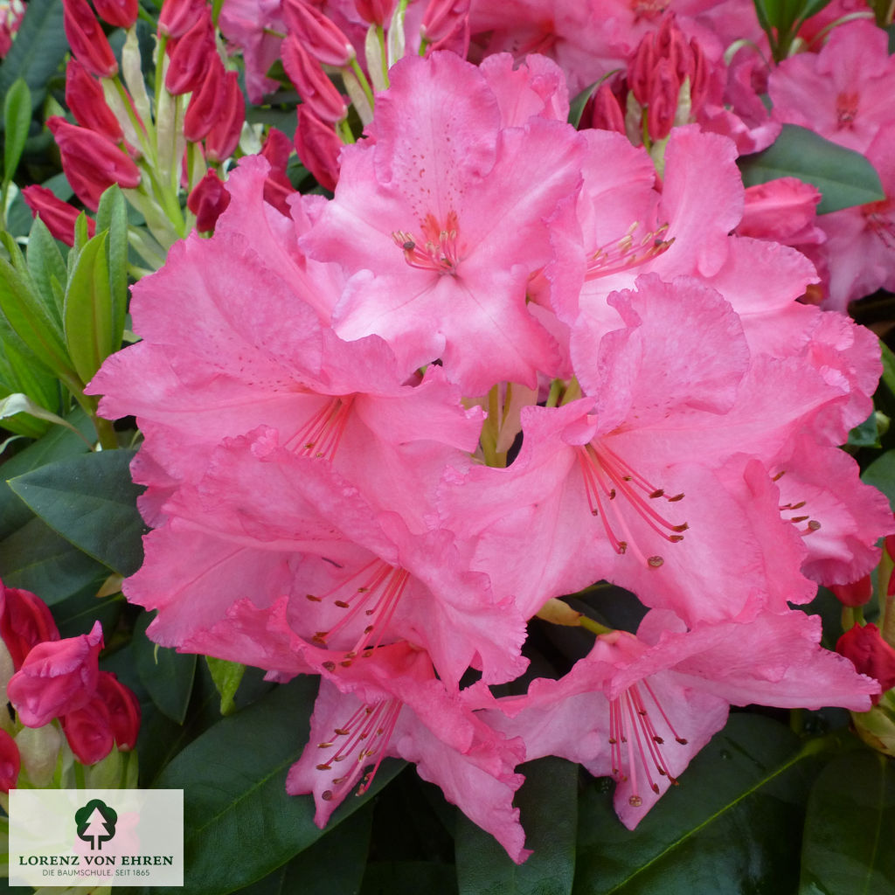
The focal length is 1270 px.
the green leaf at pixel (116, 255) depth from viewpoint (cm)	31.6
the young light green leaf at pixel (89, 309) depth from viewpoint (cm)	30.9
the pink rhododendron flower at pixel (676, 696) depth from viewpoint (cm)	27.8
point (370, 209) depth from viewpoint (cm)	26.6
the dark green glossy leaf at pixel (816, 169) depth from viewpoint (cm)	33.8
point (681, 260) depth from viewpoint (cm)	27.5
